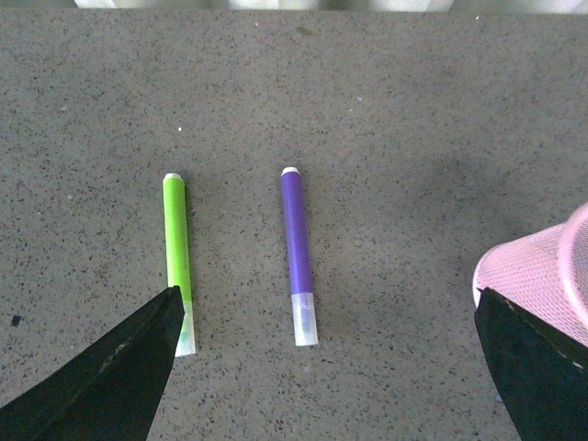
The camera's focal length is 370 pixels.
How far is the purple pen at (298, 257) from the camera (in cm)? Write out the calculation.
Physical size ≈ 13.2 cm
Endpoints: (290, 167), (306, 344)
Apparent size = √((306 − 290)² + (344 − 167)²) = 178 px
Depth = focal length × physical size / apparent size = 370 × 13.2 / 178 = 27.4 cm
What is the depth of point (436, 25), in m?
0.358
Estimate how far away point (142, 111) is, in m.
0.309
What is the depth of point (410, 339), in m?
0.260
